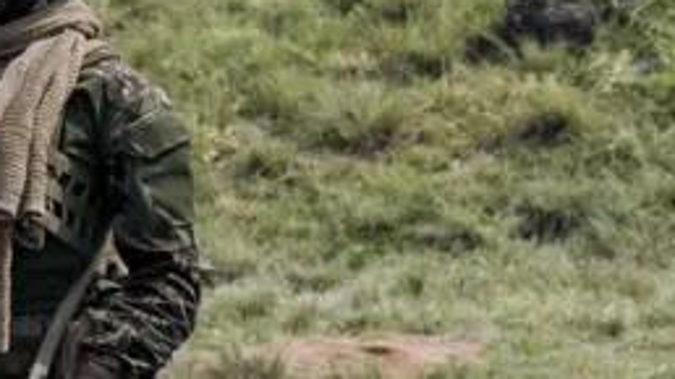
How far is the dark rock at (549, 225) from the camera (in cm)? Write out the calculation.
Endpoints: (519, 221), (581, 227)
True size ~ 28.8 cm
Size in the image = sqrt((581 - 519)**2 + (227 - 221)**2) = 62 px
Focal length ~ 4200 px
Depth = focal length * true size / size in the image = 4200 * 28.8 / 62 = 1951.0 cm
